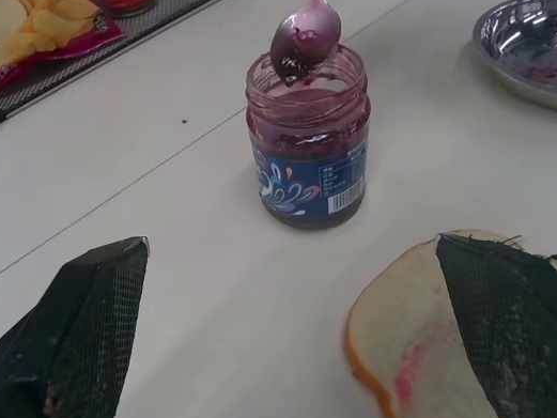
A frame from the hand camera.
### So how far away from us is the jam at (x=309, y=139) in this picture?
Maybe 17.7 centimeters.

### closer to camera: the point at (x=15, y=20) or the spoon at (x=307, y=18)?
The spoon at (x=307, y=18) is closest.

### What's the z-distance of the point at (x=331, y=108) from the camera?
Its depth is about 17.0 centimeters.

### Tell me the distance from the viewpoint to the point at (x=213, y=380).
I'd say 17.4 centimeters.

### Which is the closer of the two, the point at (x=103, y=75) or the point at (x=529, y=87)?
The point at (x=529, y=87) sits closer.

